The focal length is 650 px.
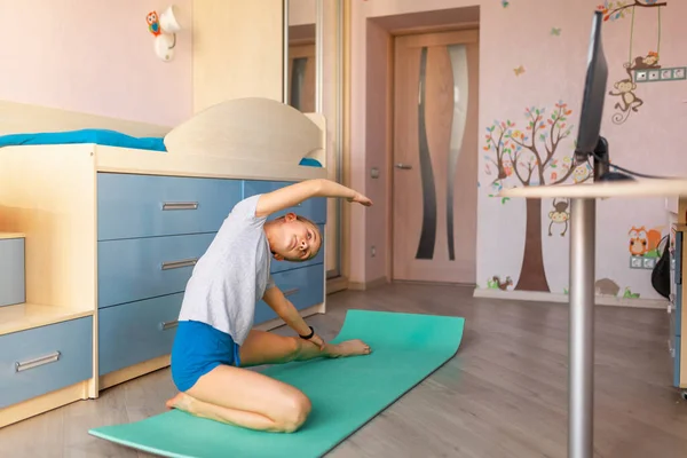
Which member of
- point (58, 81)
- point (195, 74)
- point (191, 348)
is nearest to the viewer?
point (191, 348)

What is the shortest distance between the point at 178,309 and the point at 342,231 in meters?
2.27

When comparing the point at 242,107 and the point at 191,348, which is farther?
the point at 242,107

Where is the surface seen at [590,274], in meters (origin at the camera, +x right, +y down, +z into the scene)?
(0.46, 0.08, 1.21)

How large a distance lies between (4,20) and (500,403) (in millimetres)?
2380

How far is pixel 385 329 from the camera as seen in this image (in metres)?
2.84

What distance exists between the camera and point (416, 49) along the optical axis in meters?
4.85

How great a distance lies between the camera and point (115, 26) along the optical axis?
3.22m

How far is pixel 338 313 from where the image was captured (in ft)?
11.6

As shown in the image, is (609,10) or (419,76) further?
(419,76)

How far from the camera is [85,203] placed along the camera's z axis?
78.7 inches

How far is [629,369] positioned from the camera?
7.88ft

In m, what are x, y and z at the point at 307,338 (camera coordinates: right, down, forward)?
(-0.13, 0.39, 2.32)

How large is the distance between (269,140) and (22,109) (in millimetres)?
1020

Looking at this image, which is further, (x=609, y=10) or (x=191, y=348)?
(x=609, y=10)

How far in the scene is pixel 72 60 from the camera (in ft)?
9.76

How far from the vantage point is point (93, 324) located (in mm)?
2002

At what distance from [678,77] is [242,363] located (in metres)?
3.05

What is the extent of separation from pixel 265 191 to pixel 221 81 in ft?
3.78

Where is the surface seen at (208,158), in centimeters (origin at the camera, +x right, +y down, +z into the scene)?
(-52, -27, 251)

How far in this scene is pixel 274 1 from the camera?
143 inches

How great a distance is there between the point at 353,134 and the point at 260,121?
170 cm

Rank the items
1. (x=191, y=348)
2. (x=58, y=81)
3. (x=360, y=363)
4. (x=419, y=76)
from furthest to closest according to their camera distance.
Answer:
(x=419, y=76), (x=58, y=81), (x=360, y=363), (x=191, y=348)
